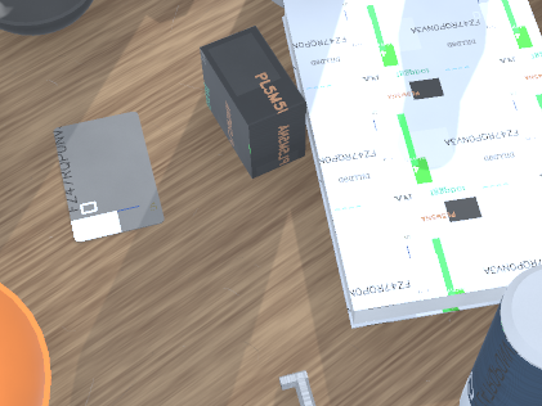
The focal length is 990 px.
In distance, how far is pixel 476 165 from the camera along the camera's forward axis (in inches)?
23.38

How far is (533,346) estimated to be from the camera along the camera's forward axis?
41.4 centimetres

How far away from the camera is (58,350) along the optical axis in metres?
0.563

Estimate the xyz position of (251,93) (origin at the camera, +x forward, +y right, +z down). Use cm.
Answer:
(58.2, -1.1, -6.4)

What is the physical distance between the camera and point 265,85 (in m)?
0.585

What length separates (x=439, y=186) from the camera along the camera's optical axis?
23.09 inches

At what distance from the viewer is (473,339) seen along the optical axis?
56.0cm

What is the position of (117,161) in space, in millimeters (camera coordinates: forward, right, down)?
(628, -95, -26)

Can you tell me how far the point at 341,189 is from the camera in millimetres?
587

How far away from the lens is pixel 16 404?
1.756 ft

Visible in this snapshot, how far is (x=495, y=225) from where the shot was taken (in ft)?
1.876
